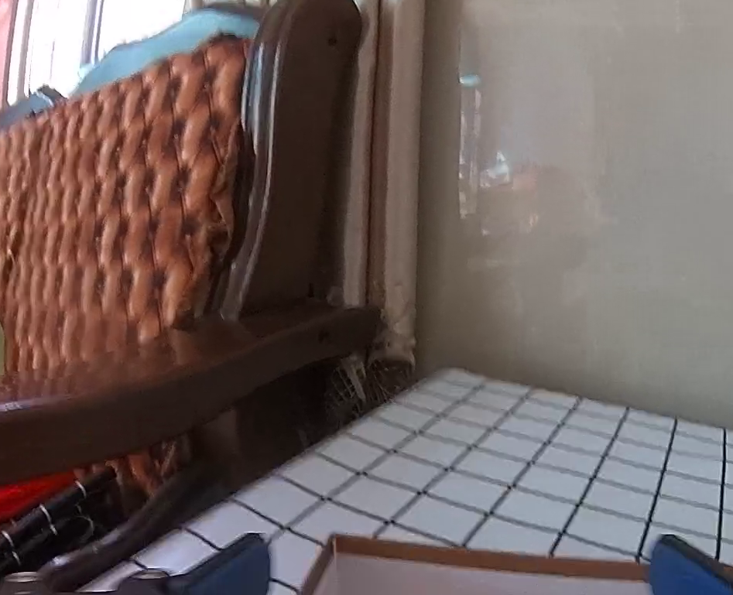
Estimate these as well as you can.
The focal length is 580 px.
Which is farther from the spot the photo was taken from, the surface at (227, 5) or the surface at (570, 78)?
the surface at (227, 5)
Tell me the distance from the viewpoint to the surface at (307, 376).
56.0cm
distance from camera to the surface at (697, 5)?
44.2cm
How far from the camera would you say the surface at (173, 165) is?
55.6cm
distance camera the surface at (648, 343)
51.3cm
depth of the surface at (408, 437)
44.0cm
